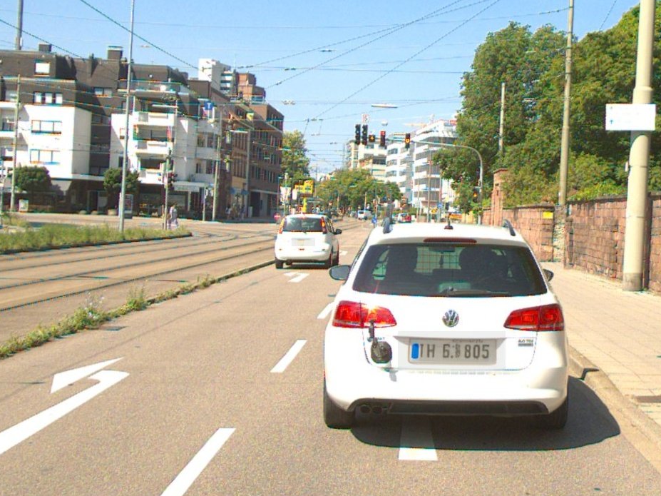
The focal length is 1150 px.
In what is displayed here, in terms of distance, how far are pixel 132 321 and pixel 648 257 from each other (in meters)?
11.9

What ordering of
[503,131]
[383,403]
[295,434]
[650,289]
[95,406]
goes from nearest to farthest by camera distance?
1. [383,403]
2. [295,434]
3. [95,406]
4. [650,289]
5. [503,131]

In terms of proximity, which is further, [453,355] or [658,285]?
[658,285]

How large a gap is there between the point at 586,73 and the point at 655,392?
54628mm

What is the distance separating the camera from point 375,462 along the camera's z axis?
23.6 feet

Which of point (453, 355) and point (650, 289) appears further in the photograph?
point (650, 289)

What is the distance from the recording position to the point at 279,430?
822 centimetres

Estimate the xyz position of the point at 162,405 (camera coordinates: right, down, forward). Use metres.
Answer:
(-1.31, 1.17, 9.24)

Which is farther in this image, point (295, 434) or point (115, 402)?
point (115, 402)

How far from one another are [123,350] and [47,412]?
397 cm

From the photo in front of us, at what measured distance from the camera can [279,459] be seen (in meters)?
7.18

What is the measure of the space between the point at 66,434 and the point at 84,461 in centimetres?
81

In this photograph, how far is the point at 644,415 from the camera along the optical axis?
28.1ft

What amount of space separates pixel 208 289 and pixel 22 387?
40.8 ft

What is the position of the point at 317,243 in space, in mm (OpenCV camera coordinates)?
(-354, -113, 33486)

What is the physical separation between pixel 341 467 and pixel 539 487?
1210 millimetres

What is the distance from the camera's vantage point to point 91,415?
8.82m

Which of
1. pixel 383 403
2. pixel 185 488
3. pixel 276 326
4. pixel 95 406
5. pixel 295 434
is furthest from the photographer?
pixel 276 326

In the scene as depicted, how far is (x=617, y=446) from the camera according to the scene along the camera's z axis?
7595 mm

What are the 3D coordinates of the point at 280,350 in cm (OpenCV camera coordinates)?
(-55, 109, 1303)

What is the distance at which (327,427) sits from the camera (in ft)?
25.5

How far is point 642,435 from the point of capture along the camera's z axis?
26.3 feet

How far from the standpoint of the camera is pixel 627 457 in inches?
286
